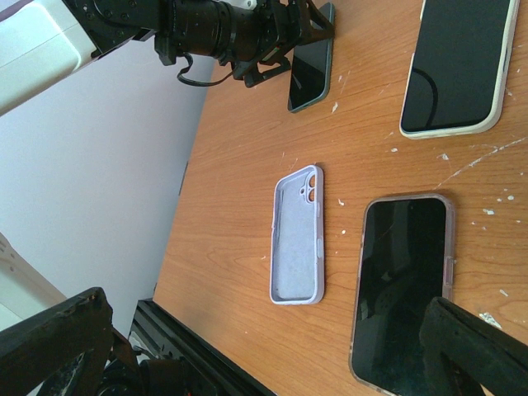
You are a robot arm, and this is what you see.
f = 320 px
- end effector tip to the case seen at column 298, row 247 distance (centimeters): 26.7
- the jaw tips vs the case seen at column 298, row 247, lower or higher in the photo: lower
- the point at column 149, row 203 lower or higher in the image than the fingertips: higher
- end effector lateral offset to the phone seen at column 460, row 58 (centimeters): 15.4 to the right
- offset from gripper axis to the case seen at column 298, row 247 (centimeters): 3.4 to the right, then 14.3 down
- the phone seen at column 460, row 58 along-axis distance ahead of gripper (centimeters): 21.1
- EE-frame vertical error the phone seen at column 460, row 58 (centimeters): 5.3 up
